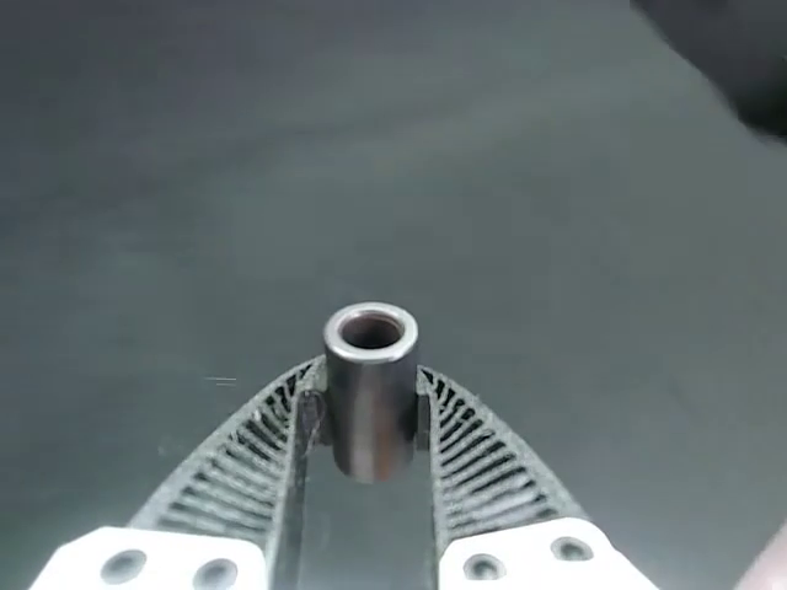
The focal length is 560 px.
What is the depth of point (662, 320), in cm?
29.6
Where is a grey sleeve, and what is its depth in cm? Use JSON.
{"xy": [368, 380], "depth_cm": 11.3}
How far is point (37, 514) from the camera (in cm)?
18.5
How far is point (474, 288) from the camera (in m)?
0.28
